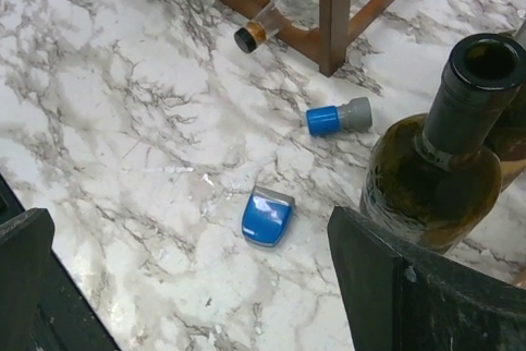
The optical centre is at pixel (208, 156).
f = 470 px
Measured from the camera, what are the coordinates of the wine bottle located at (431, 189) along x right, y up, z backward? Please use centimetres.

12.0, -1.8, -25.4

